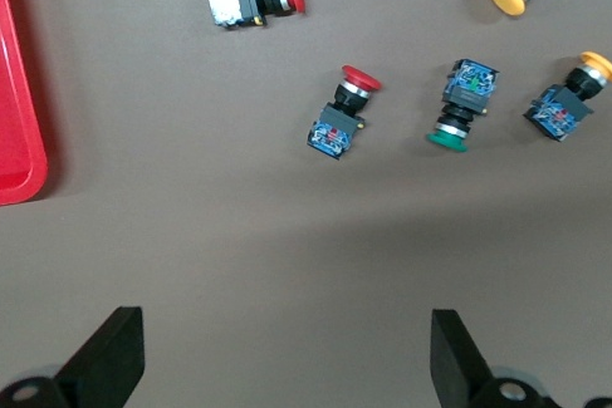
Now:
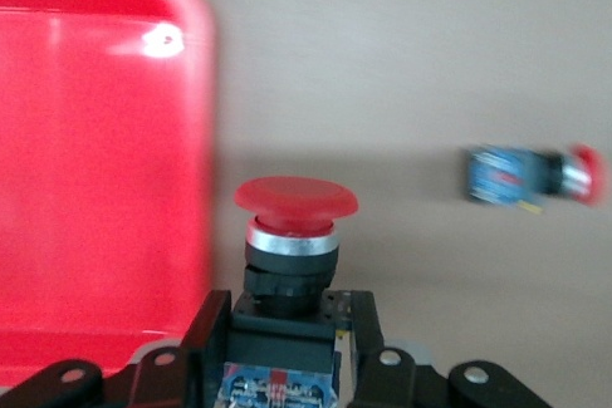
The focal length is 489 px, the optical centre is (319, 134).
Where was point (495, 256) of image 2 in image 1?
[256, 69]
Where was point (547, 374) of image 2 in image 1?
[315, 152]
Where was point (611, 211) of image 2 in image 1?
[335, 19]
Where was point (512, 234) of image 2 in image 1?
[264, 50]
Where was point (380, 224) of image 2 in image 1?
[165, 60]
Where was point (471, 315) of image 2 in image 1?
[249, 117]
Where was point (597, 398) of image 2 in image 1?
[357, 164]
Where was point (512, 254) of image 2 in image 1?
[267, 65]
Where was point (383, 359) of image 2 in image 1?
on the gripper
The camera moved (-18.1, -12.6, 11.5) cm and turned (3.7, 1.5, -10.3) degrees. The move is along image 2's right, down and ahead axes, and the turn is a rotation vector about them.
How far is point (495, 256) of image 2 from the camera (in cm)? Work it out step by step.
In image 1: (256, 69)
Lens distortion: small
With the camera's turn undone = (256, 69) rotated by (-3.7, -1.5, 10.3) degrees = (253, 89)
Disparity in x = 253 - 495 = -242 px
Pixels from centre = 253 - 319 = -66 px
Depth = (focal length · move right - pixels from centre · move ahead) / disparity = (489 · (-18.1) - (-66) · 11.5) / (-242) = (-8850.9 - (-759)) / (-242) = -8091.9 / (-242) = 33.4 cm
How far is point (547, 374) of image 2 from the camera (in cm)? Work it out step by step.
In image 1: (315, 152)
Lens distortion: small
With the camera's turn undone = (315, 152) rotated by (-3.7, -1.5, 10.3) degrees = (296, 181)
Disparity in x = 296 - 547 = -251 px
Pixels from centre = 296 - 319 = -23 px
Depth = (focal length · move right - pixels from centre · move ahead) / disparity = (489 · (-18.1) - (-23) · 11.5) / (-251) = (-8850.9 - (-264.5)) / (-251) = -8586.4 / (-251) = 34.2 cm
